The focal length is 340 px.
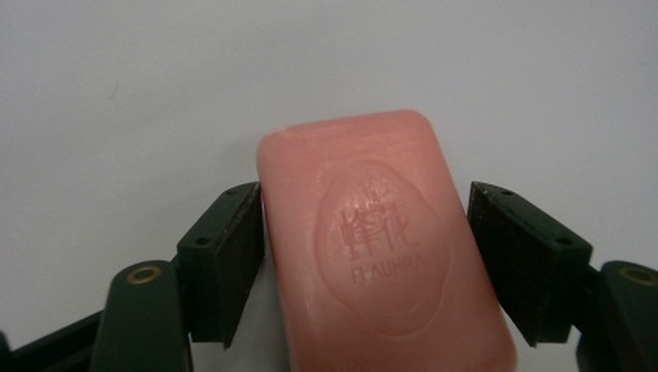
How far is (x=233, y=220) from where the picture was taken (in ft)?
0.25

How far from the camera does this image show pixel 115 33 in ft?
0.45

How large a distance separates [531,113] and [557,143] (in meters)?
0.01

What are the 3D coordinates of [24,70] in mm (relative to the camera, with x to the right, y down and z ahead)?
(-116, -44, 128)

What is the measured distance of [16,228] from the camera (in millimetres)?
106

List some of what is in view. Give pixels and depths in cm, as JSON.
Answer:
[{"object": "pink soap bar", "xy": [373, 248], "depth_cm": 8.2}, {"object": "desk", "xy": [155, 93], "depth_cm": 12.7}]

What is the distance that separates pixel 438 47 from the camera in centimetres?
14.5

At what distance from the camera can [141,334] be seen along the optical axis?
52 mm

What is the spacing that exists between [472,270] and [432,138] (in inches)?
1.46

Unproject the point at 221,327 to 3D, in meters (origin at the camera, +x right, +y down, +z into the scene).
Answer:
(-0.022, 0.029, 0.068)

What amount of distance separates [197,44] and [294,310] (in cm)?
11.5

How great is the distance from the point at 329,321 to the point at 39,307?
8.8 cm

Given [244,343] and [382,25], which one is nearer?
[244,343]

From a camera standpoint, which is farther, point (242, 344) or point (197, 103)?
point (197, 103)

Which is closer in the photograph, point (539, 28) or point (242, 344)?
point (242, 344)

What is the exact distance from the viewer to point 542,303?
0.07 m

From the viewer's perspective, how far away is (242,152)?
0.12 m

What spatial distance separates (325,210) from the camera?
0.279ft
